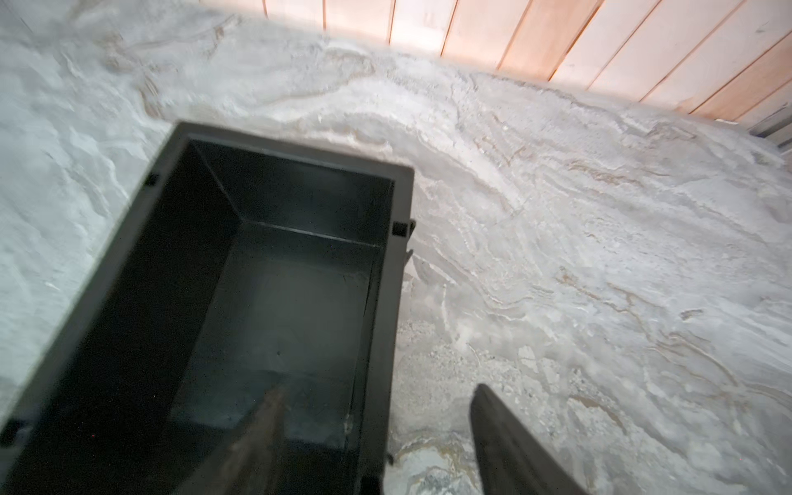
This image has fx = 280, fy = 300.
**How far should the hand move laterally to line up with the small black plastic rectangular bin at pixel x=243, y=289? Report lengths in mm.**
left by 93

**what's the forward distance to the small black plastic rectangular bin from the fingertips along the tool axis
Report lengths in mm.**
88

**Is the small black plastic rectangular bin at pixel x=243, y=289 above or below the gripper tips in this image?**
above

